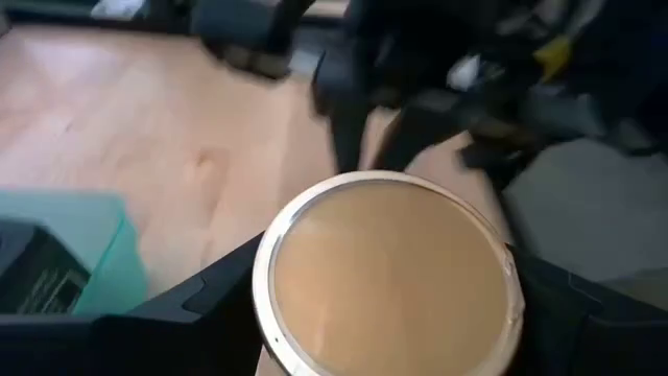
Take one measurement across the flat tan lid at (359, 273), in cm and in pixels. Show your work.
Physical size ≈ 6.1 cm
Opposite edges: (253, 273), (517, 273)
Size in pixels = 517 - 253 = 264 px
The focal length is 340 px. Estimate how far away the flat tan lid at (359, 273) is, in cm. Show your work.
Distance = focal length · physical size / size in pixels = 340 · 6.1 / 264 = 7.9 cm
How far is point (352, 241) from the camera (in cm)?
9.0
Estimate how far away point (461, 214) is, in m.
0.09
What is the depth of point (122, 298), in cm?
18.5
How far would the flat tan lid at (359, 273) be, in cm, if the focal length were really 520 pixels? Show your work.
Distance = focal length · physical size / size in pixels = 520 · 6.1 / 264 = 12.0 cm
